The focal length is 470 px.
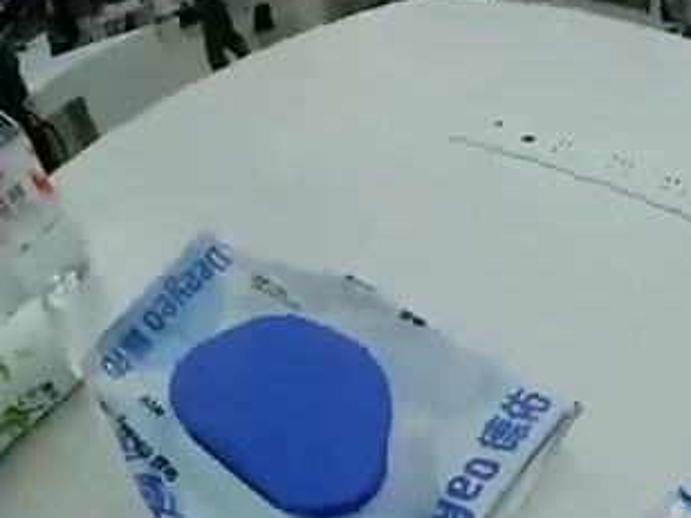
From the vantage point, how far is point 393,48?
595mm

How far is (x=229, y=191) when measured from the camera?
0.358 meters

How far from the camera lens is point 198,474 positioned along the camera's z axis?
0.175 metres

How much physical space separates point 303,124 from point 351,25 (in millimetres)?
427

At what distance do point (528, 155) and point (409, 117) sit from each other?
120 mm

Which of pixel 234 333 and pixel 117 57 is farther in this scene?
pixel 117 57

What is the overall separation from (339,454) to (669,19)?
84.67 inches

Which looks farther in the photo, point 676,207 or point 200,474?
point 676,207

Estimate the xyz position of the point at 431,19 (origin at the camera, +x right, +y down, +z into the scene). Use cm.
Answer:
(12.2, -41.1, 72.1)

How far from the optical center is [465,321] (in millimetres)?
213

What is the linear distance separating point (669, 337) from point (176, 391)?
23.2cm

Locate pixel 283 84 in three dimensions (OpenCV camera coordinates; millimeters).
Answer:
(-80, -212, 546)

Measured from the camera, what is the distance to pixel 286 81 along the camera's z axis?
1.815 feet

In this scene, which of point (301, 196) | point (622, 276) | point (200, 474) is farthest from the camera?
point (301, 196)

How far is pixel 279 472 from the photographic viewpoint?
0.533ft

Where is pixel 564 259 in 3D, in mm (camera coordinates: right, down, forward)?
(115, -3, 235)

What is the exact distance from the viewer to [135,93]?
1.898 meters

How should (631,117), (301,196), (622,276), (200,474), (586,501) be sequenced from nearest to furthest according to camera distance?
1. (586,501)
2. (200,474)
3. (622,276)
4. (301,196)
5. (631,117)

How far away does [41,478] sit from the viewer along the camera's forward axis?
0.194 metres

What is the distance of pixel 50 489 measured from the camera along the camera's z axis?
187 millimetres

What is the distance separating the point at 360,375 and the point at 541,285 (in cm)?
10.5

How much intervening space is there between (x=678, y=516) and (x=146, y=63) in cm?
228.8

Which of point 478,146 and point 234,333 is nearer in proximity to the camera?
point 234,333
